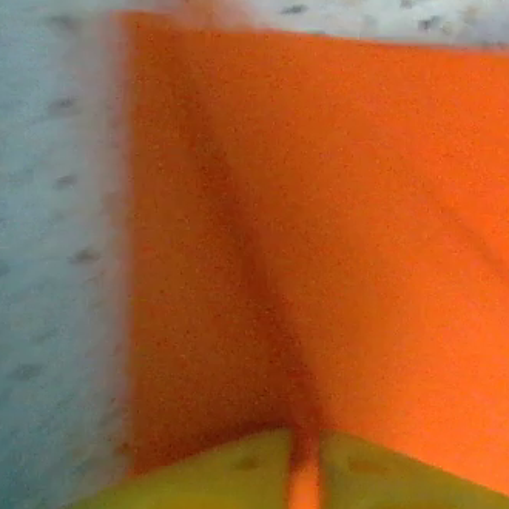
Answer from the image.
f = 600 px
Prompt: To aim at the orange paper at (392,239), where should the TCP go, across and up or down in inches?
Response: Right: 0.6in, up: 1.1in

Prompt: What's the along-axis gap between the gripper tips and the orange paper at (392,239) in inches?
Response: 0.9in

